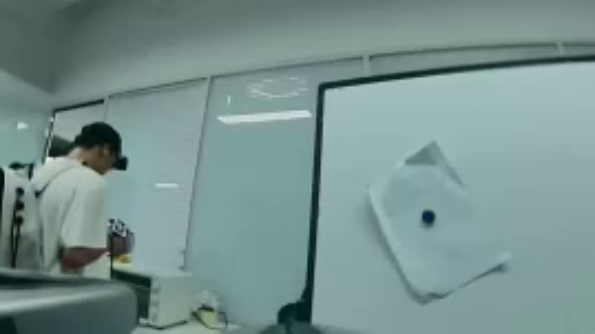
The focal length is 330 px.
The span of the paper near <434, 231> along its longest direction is 29.3 cm.
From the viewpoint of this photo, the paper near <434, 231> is 67.4 cm away.
